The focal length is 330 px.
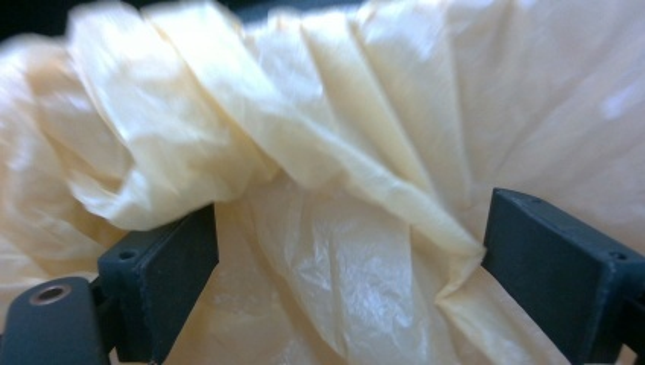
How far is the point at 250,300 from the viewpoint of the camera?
11.7 cm

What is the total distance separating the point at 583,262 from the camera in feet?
0.212

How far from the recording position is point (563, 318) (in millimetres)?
70

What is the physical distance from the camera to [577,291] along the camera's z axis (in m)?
0.066

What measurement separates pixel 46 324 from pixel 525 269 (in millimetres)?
97

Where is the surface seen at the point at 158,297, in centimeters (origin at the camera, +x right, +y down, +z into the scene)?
(-3.3, 2.3, 6.7)

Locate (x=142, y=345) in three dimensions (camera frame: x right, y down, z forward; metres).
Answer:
(-0.035, 0.032, 0.065)

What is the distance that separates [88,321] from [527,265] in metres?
0.091

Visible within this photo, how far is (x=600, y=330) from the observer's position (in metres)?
0.063

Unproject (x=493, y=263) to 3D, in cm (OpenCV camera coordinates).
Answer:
(4.9, 2.3, 9.3)

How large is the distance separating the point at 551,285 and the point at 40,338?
9.5 centimetres

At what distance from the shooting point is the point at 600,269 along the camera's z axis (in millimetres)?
61

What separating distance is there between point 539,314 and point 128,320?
89 mm

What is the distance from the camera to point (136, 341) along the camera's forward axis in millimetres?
64

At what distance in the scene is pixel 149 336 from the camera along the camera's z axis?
0.064 metres

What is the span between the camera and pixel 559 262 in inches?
2.77

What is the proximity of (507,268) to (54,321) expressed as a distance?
9.8cm
